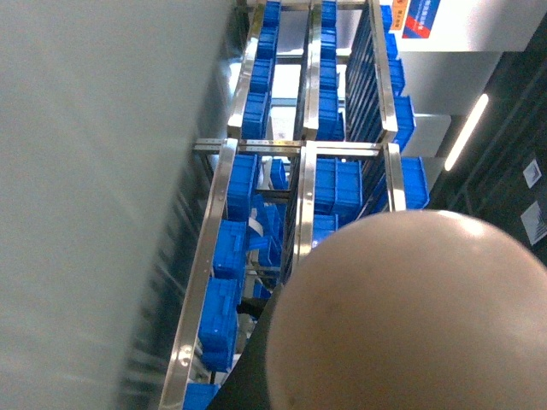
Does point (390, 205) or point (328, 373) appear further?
point (390, 205)

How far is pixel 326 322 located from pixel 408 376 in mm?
19

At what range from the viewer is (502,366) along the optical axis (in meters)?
0.063

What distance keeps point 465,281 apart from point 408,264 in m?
0.012

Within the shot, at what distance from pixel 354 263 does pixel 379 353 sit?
0.020 m

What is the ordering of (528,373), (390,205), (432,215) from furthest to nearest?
(390,205)
(432,215)
(528,373)

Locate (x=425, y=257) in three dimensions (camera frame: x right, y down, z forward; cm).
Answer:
(3.2, 1.0, 7.5)

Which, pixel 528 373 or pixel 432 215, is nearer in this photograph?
pixel 528 373

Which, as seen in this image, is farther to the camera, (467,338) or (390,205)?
(390,205)

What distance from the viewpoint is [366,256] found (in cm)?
7.9

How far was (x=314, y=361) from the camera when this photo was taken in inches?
2.86

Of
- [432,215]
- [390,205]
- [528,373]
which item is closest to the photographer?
[528,373]

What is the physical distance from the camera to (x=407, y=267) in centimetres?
7.5

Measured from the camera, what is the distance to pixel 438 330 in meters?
0.067

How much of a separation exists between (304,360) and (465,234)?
1.82 inches

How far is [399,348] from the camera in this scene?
0.220 ft

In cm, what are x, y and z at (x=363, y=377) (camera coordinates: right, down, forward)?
(1.6, 3.3, 6.7)

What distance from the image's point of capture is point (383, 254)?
78 millimetres

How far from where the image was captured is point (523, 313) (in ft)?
0.219

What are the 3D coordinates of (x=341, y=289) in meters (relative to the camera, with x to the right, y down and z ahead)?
(0.013, 0.017, 0.076)

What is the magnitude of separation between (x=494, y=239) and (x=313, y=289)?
4.3 centimetres

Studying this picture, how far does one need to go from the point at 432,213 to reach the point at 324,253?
2.9 centimetres

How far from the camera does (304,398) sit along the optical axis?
71 mm
